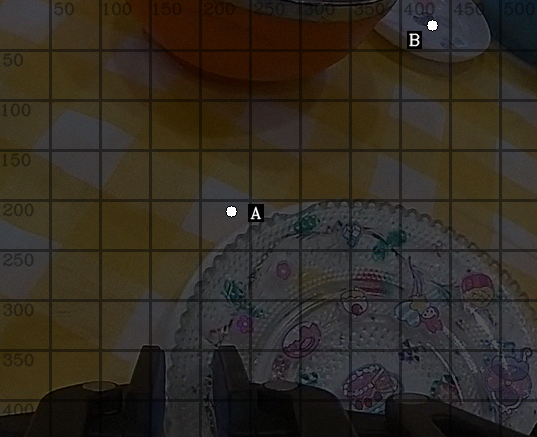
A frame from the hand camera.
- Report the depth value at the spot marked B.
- 33.6 cm or so.
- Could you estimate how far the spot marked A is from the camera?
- Somewhere near 22.3 cm.
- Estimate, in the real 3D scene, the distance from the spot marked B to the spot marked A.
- About 19.7 cm apart.
